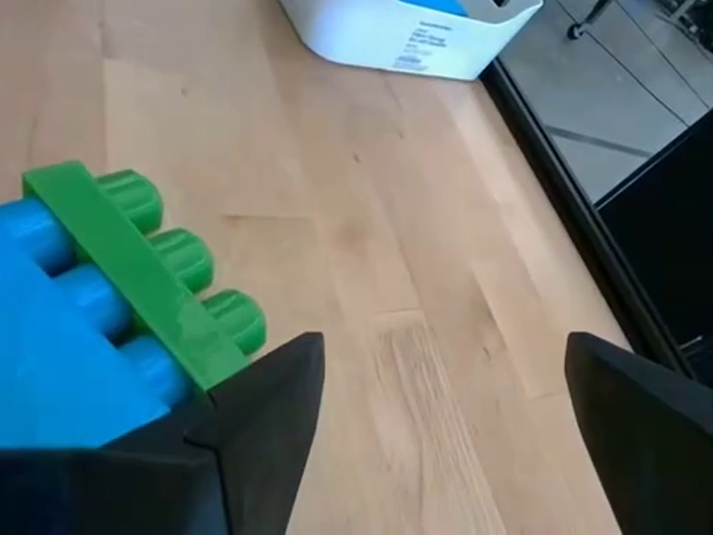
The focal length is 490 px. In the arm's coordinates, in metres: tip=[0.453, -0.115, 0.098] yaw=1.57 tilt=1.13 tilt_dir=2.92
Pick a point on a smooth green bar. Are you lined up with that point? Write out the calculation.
Smooth green bar: at (176, 316)
Where the gripper would land if it went straight down: (312, 487)
Offset right in the picture: about -0.062 m
Offset up in the picture: about 0.035 m
Picture right, in the arm's axes = (cos(yaw), sin(yaw)) = (cos(1.57), sin(1.57)) = (0.001, 1.000)
Picture up, in the arm's axes = (-sin(yaw), cos(yaw)) = (-1.000, 0.001)
Move = offset right * picture right + offset up * picture up = -0.062 * (0.001, 1.000) + 0.035 * (-1.000, 0.001) = (-0.035, -0.062) m
New position = tip + move = (0.453, -0.115) + (-0.035, -0.062) = (0.418, -0.177) m
Length of the move = sqrt((-0.035)^2 + (-0.062)^2) = 0.071 m
Lined up (within 0.02 m)? 0.071 >= 0.02, so no
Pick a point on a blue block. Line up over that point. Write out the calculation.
Blue block: at (29, 379)
Where the gripper would land if it went straight down: (312, 487)
Offset right in the picture: about -0.091 m
Offset up in the picture: about 0.005 m
Picture right, in the arm's axes = (cos(yaw), sin(yaw)) = (cos(1.57), sin(1.57)) = (0.001, 1.000)
Picture up, in the arm's axes = (-sin(yaw), cos(yaw)) = (-1.000, 0.001)
Move = offset right * picture right + offset up * picture up = -0.091 * (0.001, 1.000) + 0.005 * (-1.000, 0.001) = (-0.005, -0.091) m
New position = tip + move = (0.453, -0.115) + (-0.005, -0.091) = (0.448, -0.206) m
Length of the move = sqrt((-0.005)^2 + (-0.091)^2) = 0.091 m
Already lined up (within 0.02 m)? 0.091 >= 0.02, so no
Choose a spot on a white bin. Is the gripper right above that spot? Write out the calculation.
White bin: at (378, 32)
Where the gripper would land if it went straight down: (312, 487)
Offset right in the picture: about -0.004 m
Offset up in the picture: about 0.285 m
Picture right, in the arm's axes = (cos(yaw), sin(yaw)) = (cos(1.57), sin(1.57)) = (0.001, 1.000)
Picture up, in the arm's axes = (-sin(yaw), cos(yaw)) = (-1.000, 0.001)
Move = offset right * picture right + offset up * picture up = -0.004 * (0.001, 1.000) + 0.285 * (-1.000, 0.001) = (-0.285, -0.004) m
New position = tip + move = (0.453, -0.115) + (-0.285, -0.004) = (0.168, -0.119) m
Length of the move = sqrt((-0.285)^2 + (-0.004)^2) = 0.285 m
Lined up (within 0.02 m)? 0.285 >= 0.02, so no
